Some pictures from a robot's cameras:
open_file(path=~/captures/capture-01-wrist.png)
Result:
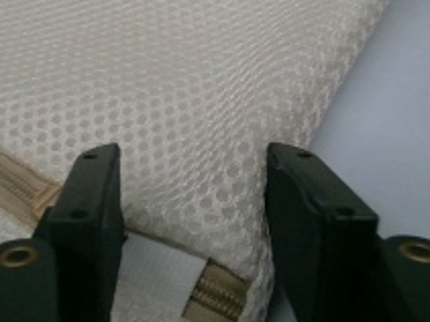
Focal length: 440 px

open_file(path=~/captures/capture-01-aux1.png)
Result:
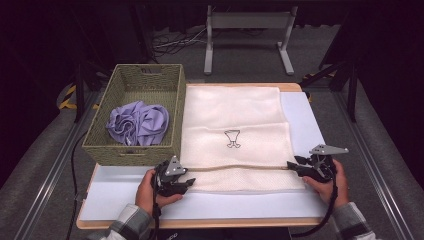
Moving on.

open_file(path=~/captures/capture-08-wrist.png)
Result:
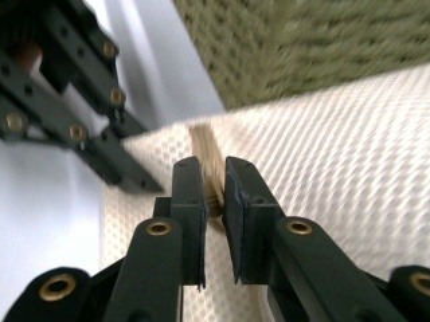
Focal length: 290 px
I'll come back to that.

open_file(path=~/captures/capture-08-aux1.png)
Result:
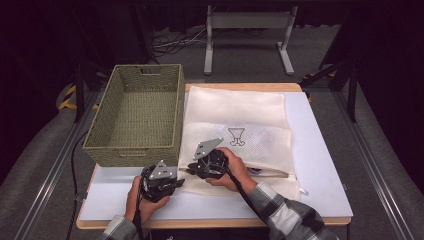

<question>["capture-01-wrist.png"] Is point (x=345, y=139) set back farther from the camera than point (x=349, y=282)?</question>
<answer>yep</answer>
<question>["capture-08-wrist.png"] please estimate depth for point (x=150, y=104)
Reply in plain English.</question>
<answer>From the lens, point (x=150, y=104) is about 7.4 in away.</answer>
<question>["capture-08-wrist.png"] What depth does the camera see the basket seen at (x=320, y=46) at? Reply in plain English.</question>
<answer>Measured from the camera, the basket seen at (x=320, y=46) is 5.1 in away.</answer>
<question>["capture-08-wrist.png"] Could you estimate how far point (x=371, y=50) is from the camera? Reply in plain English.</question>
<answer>The camera is separated from point (x=371, y=50) by 5.6 in.</answer>
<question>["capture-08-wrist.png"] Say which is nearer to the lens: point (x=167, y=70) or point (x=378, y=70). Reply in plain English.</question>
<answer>Between point (x=167, y=70) and point (x=378, y=70), the lens is nearest to point (x=378, y=70).</answer>
